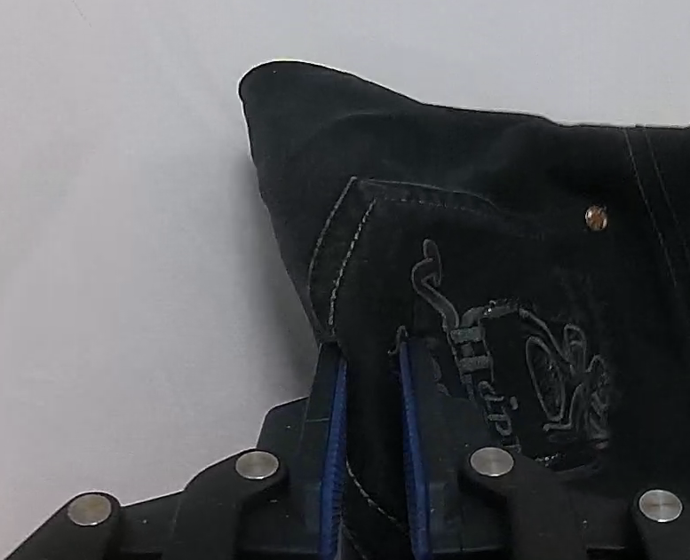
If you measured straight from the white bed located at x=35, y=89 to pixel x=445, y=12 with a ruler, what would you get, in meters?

0.273 m.

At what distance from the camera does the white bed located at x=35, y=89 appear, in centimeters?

24.2 cm.

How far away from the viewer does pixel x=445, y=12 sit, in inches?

13.7 in.

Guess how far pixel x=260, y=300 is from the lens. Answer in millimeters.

219 mm.

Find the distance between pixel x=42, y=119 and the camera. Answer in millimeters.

234 mm.

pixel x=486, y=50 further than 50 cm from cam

No.

